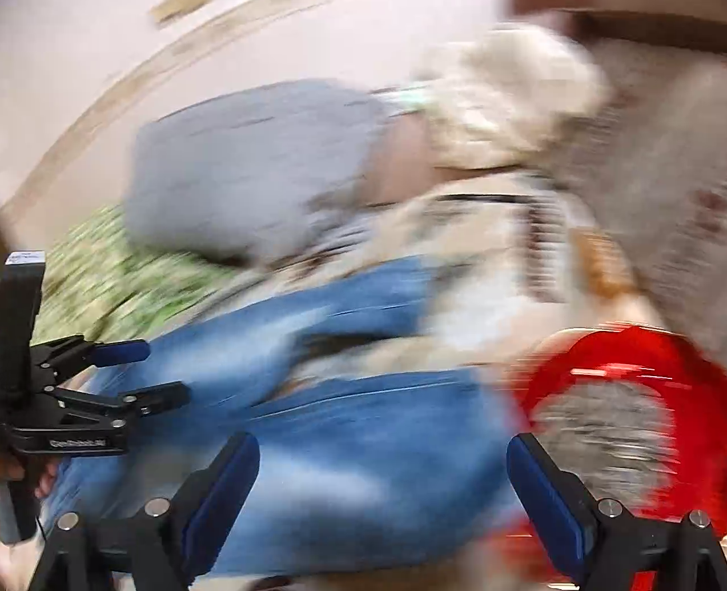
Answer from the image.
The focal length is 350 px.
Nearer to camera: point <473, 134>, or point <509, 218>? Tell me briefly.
The closer one is point <509, 218>.

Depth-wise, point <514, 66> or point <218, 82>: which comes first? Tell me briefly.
point <514, 66>

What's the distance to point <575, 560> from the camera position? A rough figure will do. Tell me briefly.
52mm or so.

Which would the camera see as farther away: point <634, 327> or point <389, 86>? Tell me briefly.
Point <389, 86> sits farther back.

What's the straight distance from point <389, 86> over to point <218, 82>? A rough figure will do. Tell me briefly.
I'd say 483mm.

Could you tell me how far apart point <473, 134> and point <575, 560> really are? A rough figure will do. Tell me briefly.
Roughly 661mm in a straight line.

